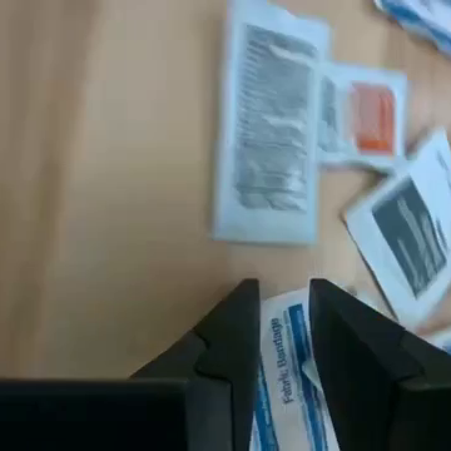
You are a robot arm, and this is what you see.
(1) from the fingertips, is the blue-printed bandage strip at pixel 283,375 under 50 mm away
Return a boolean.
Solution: true
